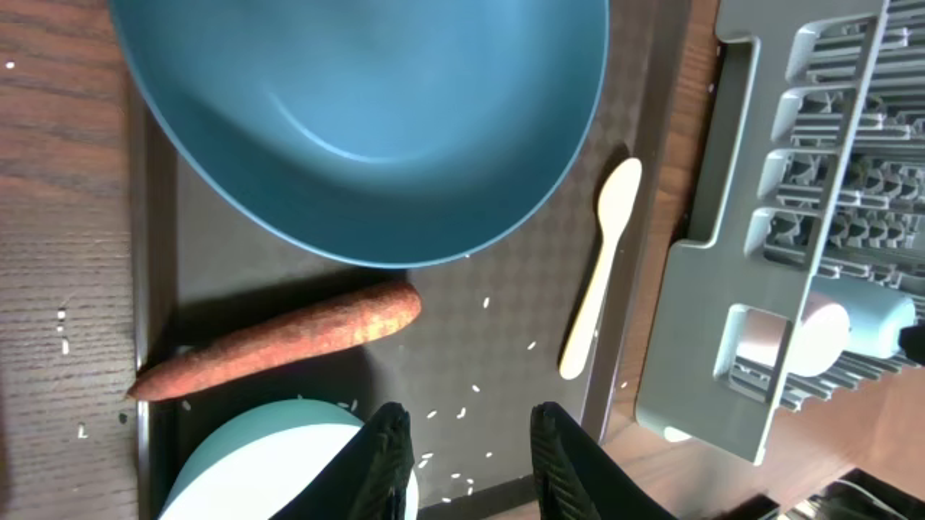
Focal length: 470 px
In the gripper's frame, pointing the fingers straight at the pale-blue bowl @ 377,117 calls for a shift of 4.3 cm left and 3.4 cm up.
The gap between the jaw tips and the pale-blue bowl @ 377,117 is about 17.6 cm.
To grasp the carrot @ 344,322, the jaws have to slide left.
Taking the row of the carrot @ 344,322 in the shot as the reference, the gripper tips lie below it.
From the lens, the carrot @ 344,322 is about 22.1 cm away.
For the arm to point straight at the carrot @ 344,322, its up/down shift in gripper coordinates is 5.2 cm down.
